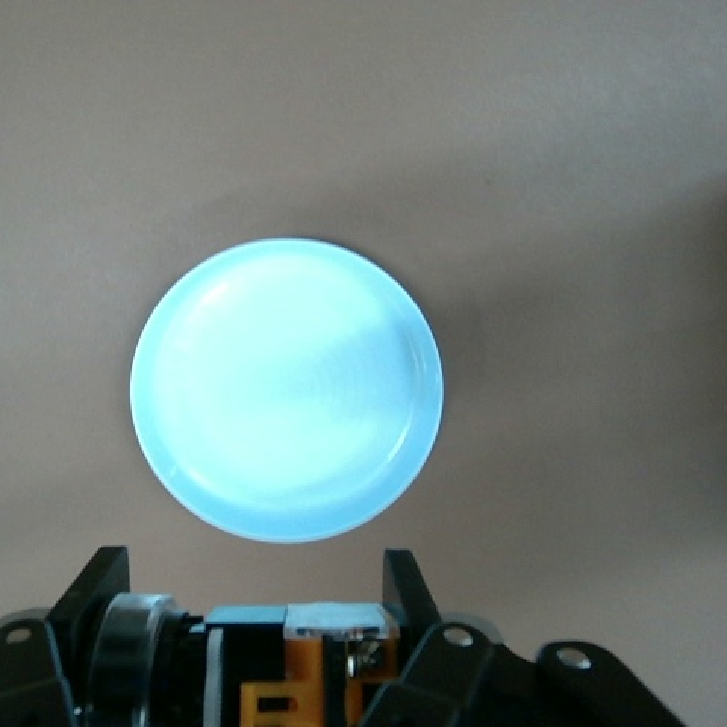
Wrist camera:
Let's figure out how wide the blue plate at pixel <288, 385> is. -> Roughly 7.3 in.
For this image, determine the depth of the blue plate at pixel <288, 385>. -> Roughly 14.2 in.
